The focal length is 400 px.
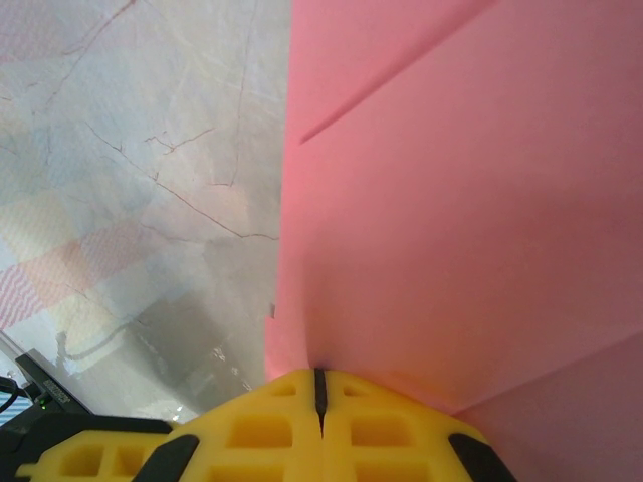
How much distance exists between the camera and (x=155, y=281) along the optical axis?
128 mm

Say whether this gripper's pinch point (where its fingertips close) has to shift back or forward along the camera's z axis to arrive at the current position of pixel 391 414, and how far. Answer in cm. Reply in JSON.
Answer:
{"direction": "back", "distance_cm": 2.3}

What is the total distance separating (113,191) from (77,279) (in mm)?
84

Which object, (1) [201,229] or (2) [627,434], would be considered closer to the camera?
(2) [627,434]

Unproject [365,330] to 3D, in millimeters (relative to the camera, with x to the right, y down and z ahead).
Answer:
(9, 17, 77)

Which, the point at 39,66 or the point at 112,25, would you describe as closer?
the point at 112,25

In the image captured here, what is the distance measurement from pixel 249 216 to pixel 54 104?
0.260 feet

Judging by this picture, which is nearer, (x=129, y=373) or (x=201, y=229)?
(x=201, y=229)

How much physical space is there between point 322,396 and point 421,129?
5.2cm

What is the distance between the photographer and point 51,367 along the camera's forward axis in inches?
13.63

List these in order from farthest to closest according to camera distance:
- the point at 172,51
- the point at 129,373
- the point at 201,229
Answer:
1. the point at 129,373
2. the point at 201,229
3. the point at 172,51

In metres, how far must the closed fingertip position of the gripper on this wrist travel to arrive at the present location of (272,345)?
0.02

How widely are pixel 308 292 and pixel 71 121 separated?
0.292ft

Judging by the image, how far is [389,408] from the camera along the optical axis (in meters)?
0.07

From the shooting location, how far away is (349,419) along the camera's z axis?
68mm

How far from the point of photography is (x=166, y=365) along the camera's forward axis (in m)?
0.16

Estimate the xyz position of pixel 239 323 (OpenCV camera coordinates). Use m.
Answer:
(-0.021, 0.022, 0.107)

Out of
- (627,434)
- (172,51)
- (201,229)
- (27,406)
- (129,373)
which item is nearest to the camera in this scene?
(627,434)

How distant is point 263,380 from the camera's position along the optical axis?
11.3 centimetres

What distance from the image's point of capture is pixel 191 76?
7.5cm

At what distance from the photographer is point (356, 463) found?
5.7cm

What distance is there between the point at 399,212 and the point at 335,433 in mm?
37

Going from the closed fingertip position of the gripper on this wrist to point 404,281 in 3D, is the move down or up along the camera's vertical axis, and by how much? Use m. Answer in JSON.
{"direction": "up", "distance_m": 0.028}

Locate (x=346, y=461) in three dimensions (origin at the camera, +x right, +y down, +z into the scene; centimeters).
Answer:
(0.4, 3.2, 5.7)

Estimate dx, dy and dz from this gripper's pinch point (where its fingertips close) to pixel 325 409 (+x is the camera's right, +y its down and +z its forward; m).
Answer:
(0.000, -0.005, -0.022)

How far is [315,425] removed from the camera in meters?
0.07

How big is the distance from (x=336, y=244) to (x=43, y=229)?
16.5 cm
